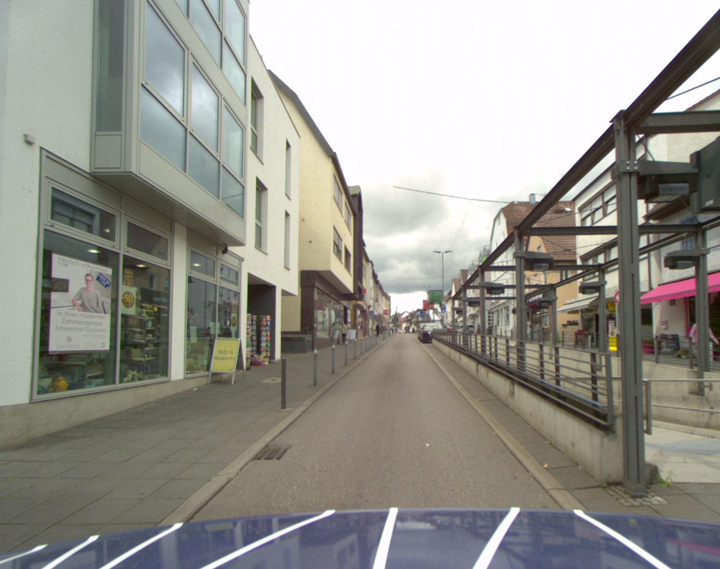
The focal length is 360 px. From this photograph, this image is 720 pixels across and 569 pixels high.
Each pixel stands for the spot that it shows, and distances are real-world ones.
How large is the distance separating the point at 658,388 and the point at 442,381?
181 inches

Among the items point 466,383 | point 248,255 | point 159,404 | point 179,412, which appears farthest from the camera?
point 248,255

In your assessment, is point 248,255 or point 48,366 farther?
point 248,255

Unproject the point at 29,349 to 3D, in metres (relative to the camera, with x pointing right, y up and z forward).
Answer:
(-4.22, -0.88, 5.00)

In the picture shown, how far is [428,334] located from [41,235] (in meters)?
23.8

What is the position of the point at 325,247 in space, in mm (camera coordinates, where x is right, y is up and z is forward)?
(-1782, 1944, 20220)

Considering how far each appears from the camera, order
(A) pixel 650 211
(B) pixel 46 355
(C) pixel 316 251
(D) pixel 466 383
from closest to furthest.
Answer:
(A) pixel 650 211, (B) pixel 46 355, (D) pixel 466 383, (C) pixel 316 251

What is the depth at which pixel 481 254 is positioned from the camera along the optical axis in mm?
58940

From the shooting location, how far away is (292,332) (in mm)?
19677

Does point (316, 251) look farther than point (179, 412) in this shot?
Yes

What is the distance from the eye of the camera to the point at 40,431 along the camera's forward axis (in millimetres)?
4997

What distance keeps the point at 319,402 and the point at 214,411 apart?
2.05m

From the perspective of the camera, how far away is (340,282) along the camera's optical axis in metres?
23.5

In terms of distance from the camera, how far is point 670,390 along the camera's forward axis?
5699 mm

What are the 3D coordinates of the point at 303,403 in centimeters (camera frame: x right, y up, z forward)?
(-117, -251, 741)

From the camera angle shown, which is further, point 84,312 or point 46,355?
point 84,312

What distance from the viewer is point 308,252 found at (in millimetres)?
20257

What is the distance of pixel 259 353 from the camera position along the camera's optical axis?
44.7 ft

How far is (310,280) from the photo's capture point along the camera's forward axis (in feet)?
65.3

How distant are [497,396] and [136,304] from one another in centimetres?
687

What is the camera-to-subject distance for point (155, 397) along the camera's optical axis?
23.7 feet

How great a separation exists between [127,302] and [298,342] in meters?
11.7

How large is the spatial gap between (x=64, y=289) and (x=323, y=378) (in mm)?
6685
